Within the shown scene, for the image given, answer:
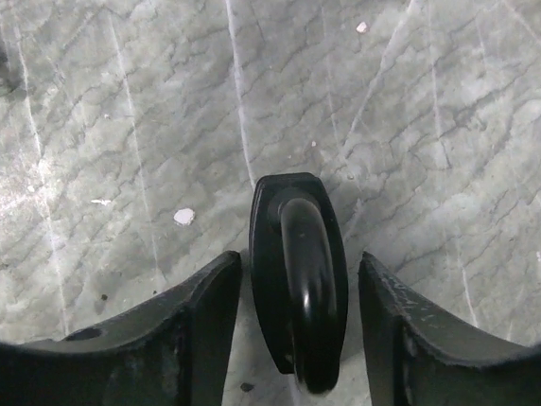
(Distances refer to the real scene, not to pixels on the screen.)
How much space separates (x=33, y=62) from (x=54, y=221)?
5.7cm

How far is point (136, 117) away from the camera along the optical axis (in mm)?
155

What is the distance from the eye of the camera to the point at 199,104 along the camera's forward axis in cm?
15.5

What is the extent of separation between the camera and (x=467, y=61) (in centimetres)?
15.3

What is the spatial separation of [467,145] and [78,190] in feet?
0.485

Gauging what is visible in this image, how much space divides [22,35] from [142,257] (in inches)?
3.52

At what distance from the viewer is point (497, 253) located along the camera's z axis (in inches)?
6.07

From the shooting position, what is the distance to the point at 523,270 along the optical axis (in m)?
0.154

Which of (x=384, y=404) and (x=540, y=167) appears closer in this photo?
(x=384, y=404)

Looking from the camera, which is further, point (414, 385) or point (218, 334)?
point (218, 334)

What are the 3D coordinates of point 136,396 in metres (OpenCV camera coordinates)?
(-0.020, 0.030, 0.065)

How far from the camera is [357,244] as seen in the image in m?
0.155

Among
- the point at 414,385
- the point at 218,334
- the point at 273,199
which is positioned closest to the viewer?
the point at 414,385

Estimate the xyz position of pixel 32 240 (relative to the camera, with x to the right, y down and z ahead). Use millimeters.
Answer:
(-85, 14, 156)

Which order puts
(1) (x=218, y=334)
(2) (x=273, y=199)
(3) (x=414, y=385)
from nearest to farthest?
(3) (x=414, y=385), (1) (x=218, y=334), (2) (x=273, y=199)

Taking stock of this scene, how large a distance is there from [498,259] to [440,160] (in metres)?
0.047

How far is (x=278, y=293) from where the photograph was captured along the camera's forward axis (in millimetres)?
135

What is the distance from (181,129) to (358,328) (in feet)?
0.332

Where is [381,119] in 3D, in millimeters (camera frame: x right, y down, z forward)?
(43, -32, 154)

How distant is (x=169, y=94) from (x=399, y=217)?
9.8 centimetres

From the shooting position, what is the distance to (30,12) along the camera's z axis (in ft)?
0.509

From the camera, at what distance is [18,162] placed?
0.511ft
